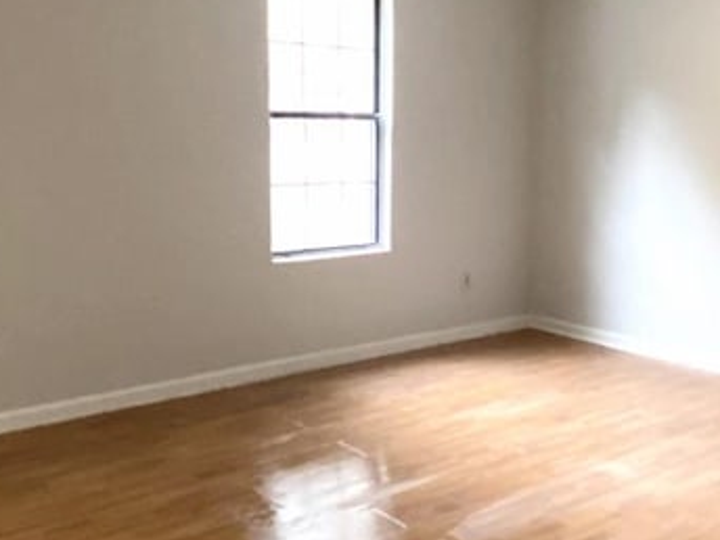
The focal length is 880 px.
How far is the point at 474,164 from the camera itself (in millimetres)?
5396

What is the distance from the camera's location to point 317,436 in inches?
148

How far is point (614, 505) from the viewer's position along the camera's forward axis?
306 centimetres

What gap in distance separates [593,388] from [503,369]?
21.5 inches

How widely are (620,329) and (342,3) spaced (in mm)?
2536

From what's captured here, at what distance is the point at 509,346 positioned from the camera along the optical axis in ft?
17.4

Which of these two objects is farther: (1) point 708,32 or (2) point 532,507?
(1) point 708,32

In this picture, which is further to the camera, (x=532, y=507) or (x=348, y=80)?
(x=348, y=80)

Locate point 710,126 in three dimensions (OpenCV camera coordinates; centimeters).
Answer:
(189, -77, 464)

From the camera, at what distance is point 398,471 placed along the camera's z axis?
337 cm

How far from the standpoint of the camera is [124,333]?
413cm

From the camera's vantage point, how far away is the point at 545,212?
569 centimetres

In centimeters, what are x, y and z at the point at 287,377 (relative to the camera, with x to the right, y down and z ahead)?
(-38, 57, 464)

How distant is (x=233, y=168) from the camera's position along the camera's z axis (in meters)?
4.36

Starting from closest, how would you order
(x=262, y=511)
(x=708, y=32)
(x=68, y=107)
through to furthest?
(x=262, y=511) → (x=68, y=107) → (x=708, y=32)

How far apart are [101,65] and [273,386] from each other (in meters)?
1.76

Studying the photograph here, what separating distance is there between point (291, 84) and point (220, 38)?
0.54m

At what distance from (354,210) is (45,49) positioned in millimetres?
1944

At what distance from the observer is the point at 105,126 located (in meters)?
3.93

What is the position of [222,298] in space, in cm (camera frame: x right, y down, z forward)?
(-68, 14, 442)

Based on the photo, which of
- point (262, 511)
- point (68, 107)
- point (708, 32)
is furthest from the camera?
point (708, 32)

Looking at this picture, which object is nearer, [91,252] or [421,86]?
[91,252]

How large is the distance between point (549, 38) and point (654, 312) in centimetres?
185
